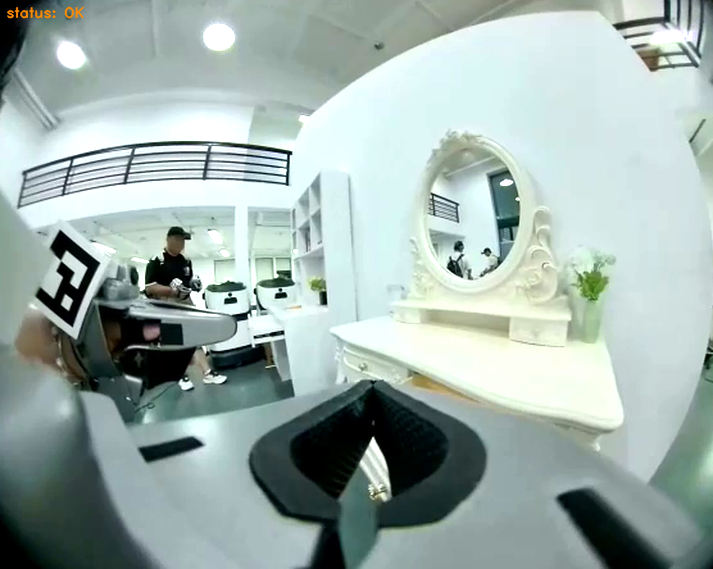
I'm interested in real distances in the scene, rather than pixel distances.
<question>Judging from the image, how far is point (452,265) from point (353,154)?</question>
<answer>about 50.7 inches</answer>
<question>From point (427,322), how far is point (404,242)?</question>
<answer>about 18.4 inches</answer>
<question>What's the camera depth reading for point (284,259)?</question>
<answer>about 191.2 inches</answer>
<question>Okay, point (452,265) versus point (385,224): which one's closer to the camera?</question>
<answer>point (452,265)</answer>
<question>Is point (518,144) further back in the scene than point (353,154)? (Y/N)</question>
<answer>N</answer>
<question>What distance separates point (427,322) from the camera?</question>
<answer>about 33.1 inches</answer>
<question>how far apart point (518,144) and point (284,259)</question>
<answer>about 198.3 inches</answer>
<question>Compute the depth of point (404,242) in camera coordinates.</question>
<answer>about 41.4 inches</answer>
